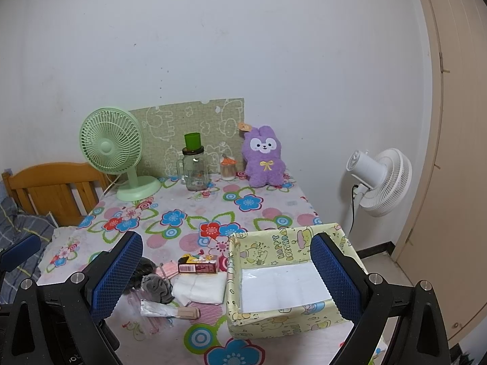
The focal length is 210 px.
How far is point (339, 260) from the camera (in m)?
0.082
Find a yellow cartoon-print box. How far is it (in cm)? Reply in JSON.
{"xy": [262, 249], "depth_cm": 33.6}
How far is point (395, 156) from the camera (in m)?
0.596
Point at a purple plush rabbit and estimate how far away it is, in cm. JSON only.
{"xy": [265, 167], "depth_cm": 66.2}
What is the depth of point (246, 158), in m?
0.711
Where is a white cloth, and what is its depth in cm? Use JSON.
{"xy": [202, 289], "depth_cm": 30.9}
